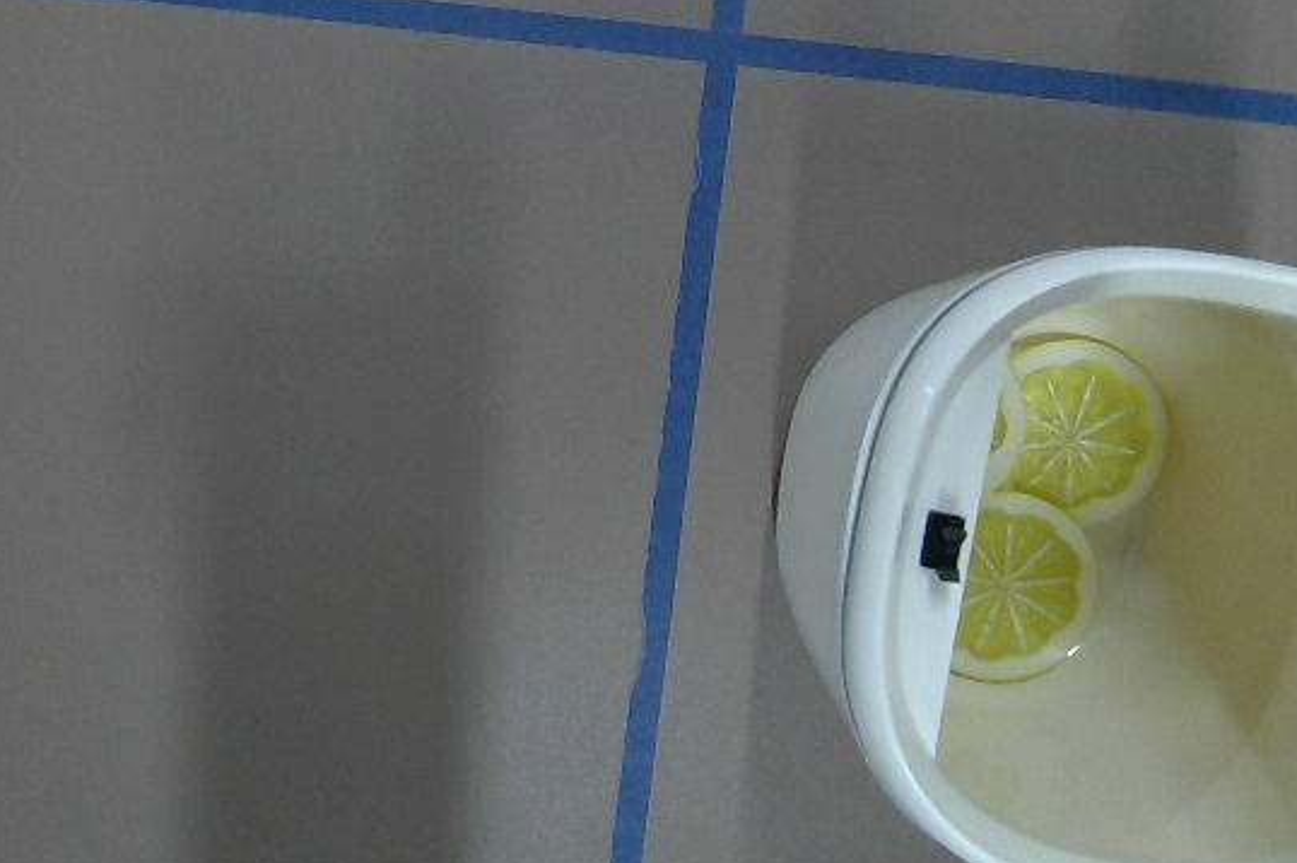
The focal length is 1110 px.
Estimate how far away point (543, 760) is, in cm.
35.8
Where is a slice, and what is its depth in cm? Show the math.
Location: (1028, 603)
Endpoints: (1014, 682), (1047, 504)
Span in the image = √((1047 − 1014)² + (682 − 504)²) = 181 px
Real span ≈ 5.6 cm
Depth = focal length × real span ÷ span in the image = 1110 × 5.6 ÷ 181 = 34.3 cm
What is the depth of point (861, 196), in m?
0.356
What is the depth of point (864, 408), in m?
0.240
